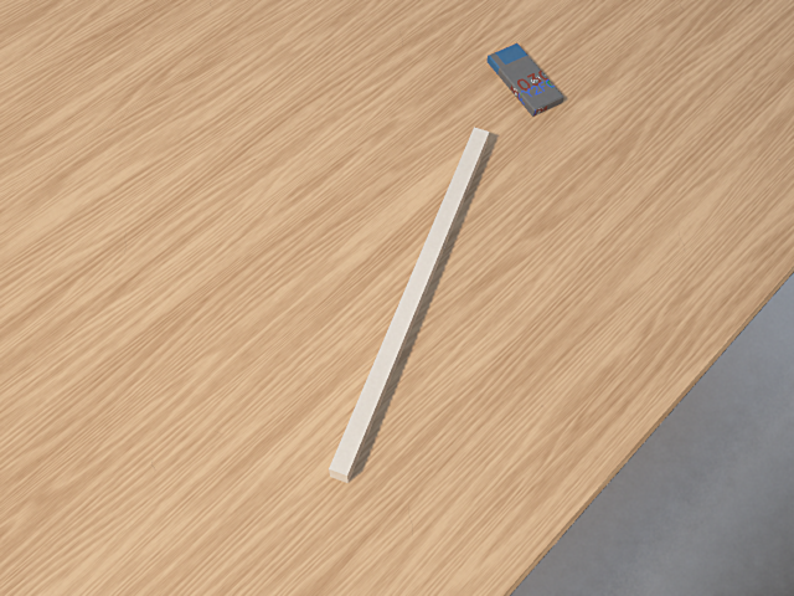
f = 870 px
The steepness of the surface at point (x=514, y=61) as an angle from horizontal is 0°.
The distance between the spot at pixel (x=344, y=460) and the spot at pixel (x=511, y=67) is 10.8 inches.
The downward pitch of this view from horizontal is 61°.
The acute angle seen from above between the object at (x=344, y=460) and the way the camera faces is 19°.
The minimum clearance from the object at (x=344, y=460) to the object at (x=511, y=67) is 1.4 inches.
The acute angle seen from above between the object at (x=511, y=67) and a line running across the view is 60°.
